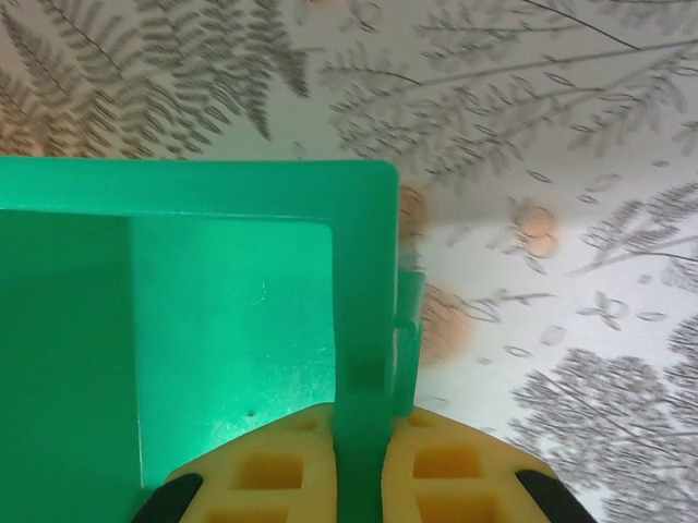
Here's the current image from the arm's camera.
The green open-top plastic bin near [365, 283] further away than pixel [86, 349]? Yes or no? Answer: No
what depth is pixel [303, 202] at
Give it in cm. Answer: Close to 6.8 cm.
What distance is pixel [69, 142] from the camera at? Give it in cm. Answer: Somewhere near 16.5 cm.
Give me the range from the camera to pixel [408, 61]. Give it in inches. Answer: It's roughly 5.3 in from the lens.
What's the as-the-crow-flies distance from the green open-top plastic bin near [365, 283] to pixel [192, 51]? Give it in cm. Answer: ~12.7 cm
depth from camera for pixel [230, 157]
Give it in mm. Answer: Around 153 mm.
